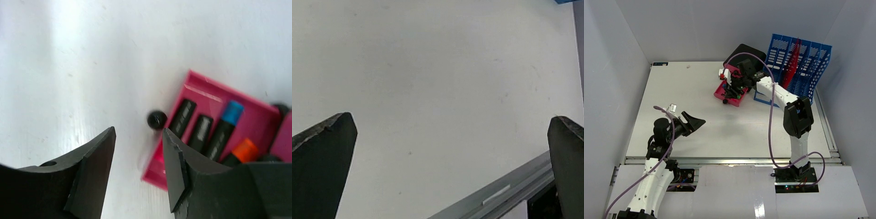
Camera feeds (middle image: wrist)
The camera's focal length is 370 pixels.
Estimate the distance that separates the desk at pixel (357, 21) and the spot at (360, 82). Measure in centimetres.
5.3cm

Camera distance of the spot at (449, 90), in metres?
0.415m

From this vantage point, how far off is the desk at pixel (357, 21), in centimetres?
31.9cm

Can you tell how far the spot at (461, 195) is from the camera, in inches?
16.8in

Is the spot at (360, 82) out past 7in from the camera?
yes

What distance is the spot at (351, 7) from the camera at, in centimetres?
31.4cm

